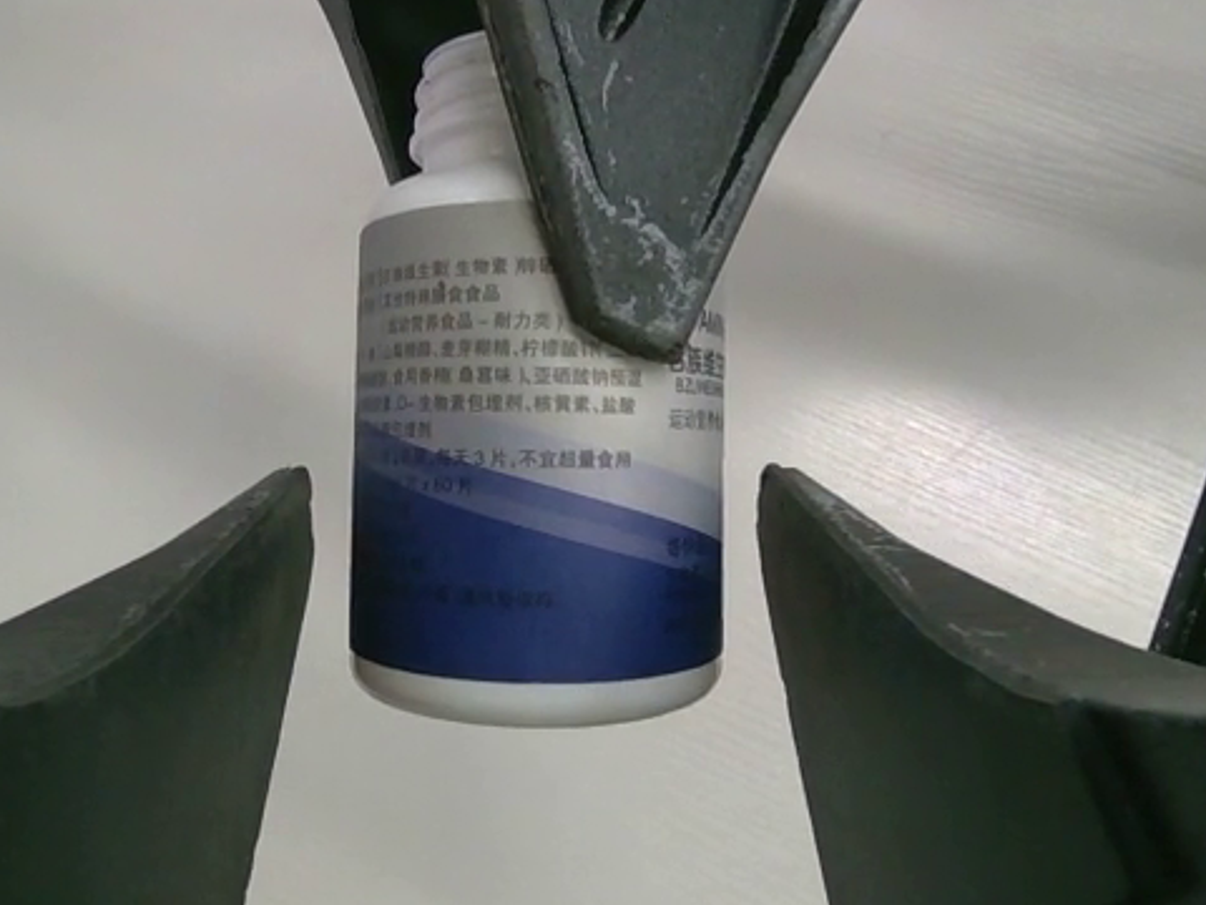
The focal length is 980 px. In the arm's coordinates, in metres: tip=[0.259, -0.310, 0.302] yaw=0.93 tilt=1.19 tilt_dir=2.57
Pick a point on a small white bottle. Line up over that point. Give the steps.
Small white bottle: at (536, 511)
Spot straight below the gripper: (536, 491)
Offset right in the image ≈ 0.007 m
Offset up in the image ≈ -0.009 m
Image right, in the arm's axes = (cos(yaw), sin(yaw)) = (cos(0.93), sin(0.93)) = (0.598, 0.802)
Image up, in the arm's axes = (-sin(yaw), cos(yaw)) = (-0.802, 0.598)
Move = offset right × image right + offset up × image up = 0.007 × (0.598, 0.802) + (-0.009) × (-0.802, 0.598) = (0.011, 0.000) m
Goal = tip + move = (0.259, -0.310) + (0.011, 0.000) = (0.270, -0.310) m
Length of the move = √(0.011² + 0.000²) = 0.011 m
Lined up already (within 0.02 m)? 0.011 < 0.02, so yes
